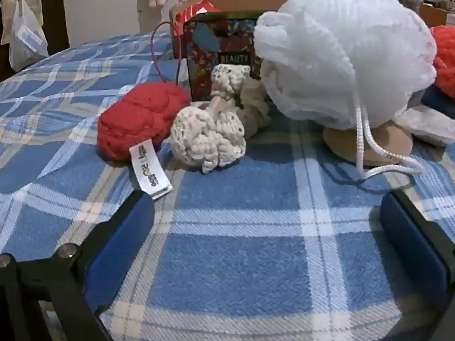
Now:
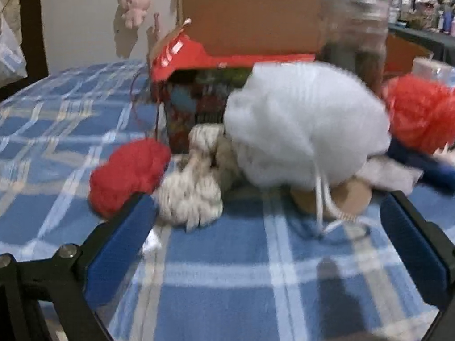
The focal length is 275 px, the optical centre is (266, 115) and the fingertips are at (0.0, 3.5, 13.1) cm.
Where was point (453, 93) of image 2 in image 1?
out of view
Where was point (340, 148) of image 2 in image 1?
[383, 75]
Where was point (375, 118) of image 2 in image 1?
[421, 42]
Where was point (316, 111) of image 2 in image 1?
[357, 28]
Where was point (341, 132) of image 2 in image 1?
[384, 54]
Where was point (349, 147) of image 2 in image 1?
[392, 75]
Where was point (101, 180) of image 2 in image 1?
[110, 119]
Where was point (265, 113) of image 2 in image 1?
[301, 29]
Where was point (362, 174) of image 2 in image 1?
[401, 121]
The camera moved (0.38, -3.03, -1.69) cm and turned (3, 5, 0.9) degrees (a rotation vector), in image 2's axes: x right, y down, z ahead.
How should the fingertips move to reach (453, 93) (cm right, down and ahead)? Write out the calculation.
In image 1: out of view, so can't triangulate
Estimated depth ≈ 16.4 cm
Right of the camera ≈ 13.4 cm
Down from the camera ≈ -1.6 cm
Offset = (right, down, depth) - fingertips = (13.4, -1.6, 16.4) - (0.0, 3.5, 13.1) = (13.4, -5.1, 3.3) cm
If I closed now, would that point be between the fingertips? no
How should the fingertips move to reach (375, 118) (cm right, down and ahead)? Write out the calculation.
In image 1: (421, 42)
Lens distortion: too large to triangulate
Estimated depth ≈ 13.2 cm
Right of the camera ≈ 5.5 cm
Down from the camera ≈ 0.2 cm
Offset = (right, down, depth) - fingertips = (5.5, 0.2, 13.2) - (0.0, 3.5, 13.1) = (5.5, -3.3, 0.1) cm
If I closed now, would that point be between the fingertips? no
